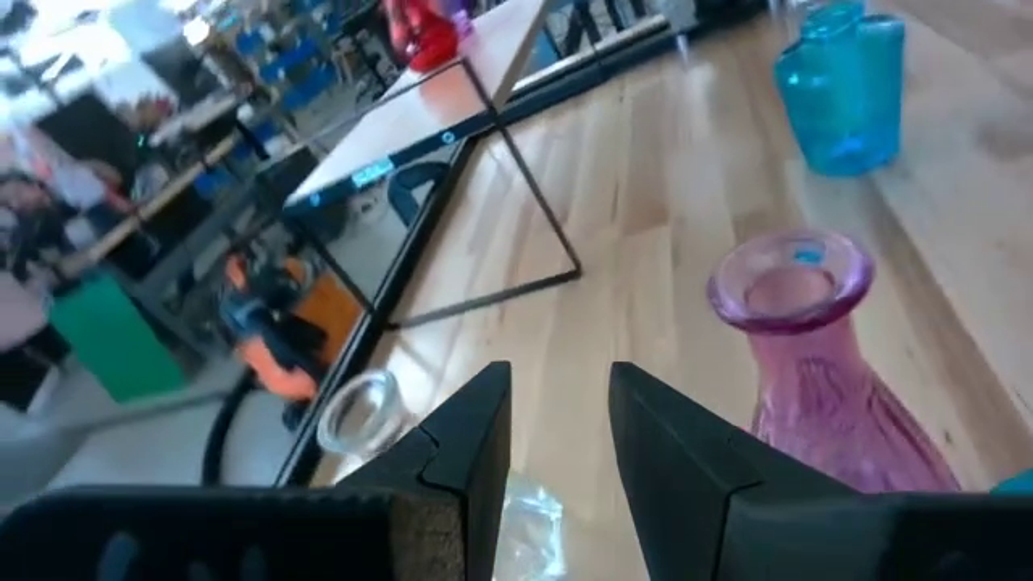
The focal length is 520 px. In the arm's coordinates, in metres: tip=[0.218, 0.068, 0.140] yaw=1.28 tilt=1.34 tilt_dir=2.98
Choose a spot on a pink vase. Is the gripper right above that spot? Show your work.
Pink vase: pixel (807, 372)
Spot straight below the gripper: below the image
Gap right in the image ≈ 0.046 m
Gap up in the image ≈ 0.009 m
Image right, in the arm's axes = (cos(yaw), sin(yaw)) = (cos(1.28), sin(1.28)) = (0.287, 0.958)
Image up, in the arm's axes = (-sin(yaw), cos(yaw)) = (-0.958, 0.287)
Move = gap right × image right + gap up × image up = 0.046 × (0.287, 0.958) + 0.009 × (-0.958, 0.287) = (0.005, 0.047) m
New position = tip + move = (0.218, 0.068) + (0.005, 0.047) = (0.223, 0.115) m
Length of the move = √(0.005² + 0.047²) = 0.047 m
Lined up (within 0.02 m)? 0.047 ≥ 0.02, so no
